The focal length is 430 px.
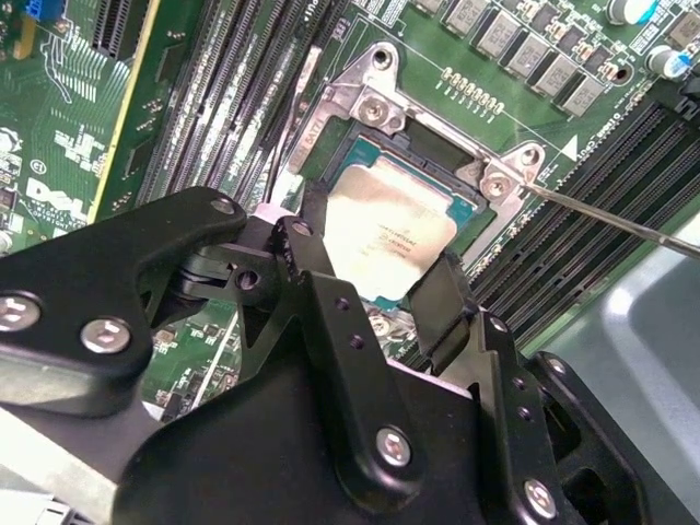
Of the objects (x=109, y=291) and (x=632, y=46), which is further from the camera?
(x=632, y=46)

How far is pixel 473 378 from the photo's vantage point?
99mm

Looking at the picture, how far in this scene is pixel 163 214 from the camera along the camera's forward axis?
9.1cm

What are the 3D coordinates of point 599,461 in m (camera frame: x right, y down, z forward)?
(0.053, 0.043, 0.091)

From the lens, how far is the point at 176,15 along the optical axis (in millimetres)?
103

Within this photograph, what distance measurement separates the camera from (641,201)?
14.3 cm

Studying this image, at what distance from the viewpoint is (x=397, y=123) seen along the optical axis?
13.3 cm

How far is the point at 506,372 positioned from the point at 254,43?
0.110 m

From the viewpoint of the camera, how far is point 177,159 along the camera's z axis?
14.1cm

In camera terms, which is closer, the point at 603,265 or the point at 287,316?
the point at 287,316

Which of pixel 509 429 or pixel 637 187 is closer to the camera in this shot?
pixel 509 429

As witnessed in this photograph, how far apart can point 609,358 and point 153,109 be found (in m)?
0.172

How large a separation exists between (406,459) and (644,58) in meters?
0.131

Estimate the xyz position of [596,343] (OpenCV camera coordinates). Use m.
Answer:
(0.095, 0.032, 0.163)

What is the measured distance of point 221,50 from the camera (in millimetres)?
124

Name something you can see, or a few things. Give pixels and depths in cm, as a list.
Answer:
- black motherboard socket (436, 166): 14.0 cm
- thin latch lever (614, 219): 10.6 cm
- cpu (384, 225): 14.6 cm

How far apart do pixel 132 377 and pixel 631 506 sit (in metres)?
0.092

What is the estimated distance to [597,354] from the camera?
0.161 meters
